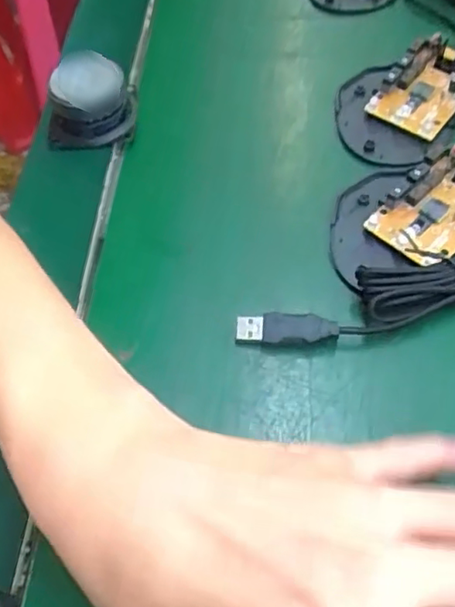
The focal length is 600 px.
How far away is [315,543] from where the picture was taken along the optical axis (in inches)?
6.74

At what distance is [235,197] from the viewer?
13.88 inches

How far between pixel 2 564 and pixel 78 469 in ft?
0.30

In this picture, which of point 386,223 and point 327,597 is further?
point 386,223

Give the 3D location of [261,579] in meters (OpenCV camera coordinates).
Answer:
(0.009, 0.076, 0.165)

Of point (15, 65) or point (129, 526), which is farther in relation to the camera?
point (15, 65)

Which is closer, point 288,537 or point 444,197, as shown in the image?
point 288,537

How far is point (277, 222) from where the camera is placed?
0.33 metres

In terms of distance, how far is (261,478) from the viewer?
18.5 centimetres

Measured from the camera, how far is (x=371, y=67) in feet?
1.23

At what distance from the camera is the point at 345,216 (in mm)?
318

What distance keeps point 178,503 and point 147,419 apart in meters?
0.03

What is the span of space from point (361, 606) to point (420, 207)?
0.673ft

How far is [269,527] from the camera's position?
174 mm

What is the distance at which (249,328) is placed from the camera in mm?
277

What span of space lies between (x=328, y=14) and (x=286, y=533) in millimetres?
363

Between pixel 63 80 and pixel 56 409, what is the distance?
215 mm

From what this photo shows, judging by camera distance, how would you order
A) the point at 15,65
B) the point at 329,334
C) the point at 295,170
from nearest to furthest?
the point at 329,334
the point at 295,170
the point at 15,65

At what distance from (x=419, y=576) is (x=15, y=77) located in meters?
1.29

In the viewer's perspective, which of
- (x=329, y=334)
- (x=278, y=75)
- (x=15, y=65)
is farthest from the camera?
(x=15, y=65)

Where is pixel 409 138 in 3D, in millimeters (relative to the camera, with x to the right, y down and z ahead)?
(104, -94, 346)

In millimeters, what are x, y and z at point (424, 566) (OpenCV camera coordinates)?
(58, 78, 178)

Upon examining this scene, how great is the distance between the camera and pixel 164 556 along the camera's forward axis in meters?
0.17
